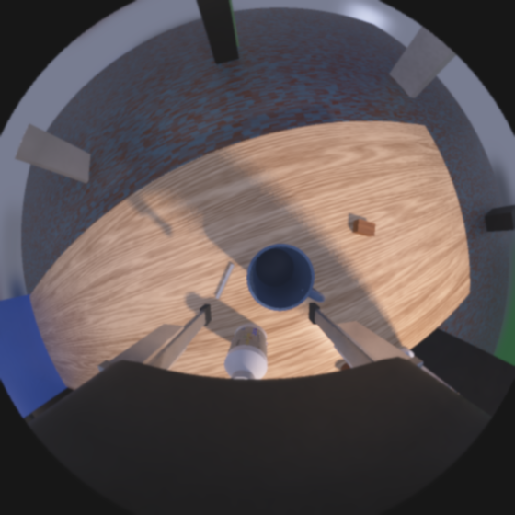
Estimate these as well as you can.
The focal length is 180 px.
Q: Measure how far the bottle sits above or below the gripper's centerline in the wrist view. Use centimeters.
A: Should be 7.1 cm down.
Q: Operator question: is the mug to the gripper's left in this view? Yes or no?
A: no
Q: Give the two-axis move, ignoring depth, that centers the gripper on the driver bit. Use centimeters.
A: You'd go 5.6 cm left and 1.1 cm up.
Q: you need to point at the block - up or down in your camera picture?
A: Up, in the camera frame.
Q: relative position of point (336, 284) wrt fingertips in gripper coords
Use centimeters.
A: 13.2 cm right, 0.2 cm up and 13.4 cm forward to get there.
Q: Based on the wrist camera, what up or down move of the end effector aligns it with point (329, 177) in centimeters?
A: Approximately 19.1 cm up.
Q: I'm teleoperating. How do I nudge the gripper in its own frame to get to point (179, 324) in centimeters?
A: That's 15.1 cm left, 7.8 cm down and 14.6 cm forward.
